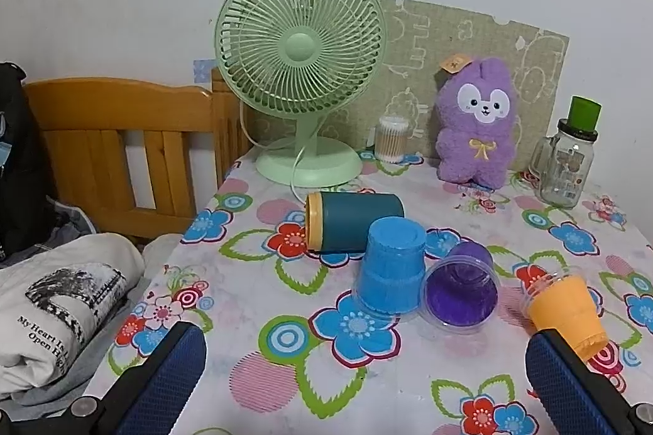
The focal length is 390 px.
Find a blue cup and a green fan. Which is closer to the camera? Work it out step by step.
Blue cup: at (392, 270), depth ≈ 34.0 cm
Green fan: at (301, 32), depth ≈ 41.9 cm
Depths: 34.0 < 41.9
Closer to the camera: blue cup
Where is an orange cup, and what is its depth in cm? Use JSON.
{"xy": [556, 302], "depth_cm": 32.3}
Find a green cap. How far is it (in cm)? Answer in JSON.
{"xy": [584, 112], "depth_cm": 53.1}
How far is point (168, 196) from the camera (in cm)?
75.7
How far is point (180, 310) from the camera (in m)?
0.338
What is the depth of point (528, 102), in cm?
66.4
